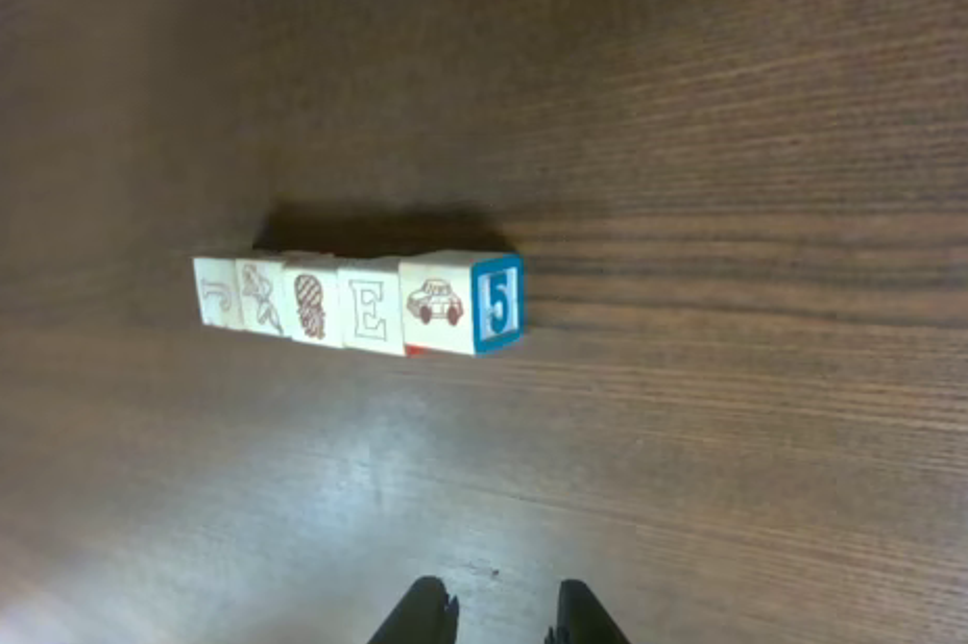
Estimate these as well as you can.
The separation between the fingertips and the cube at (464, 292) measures 13 cm.
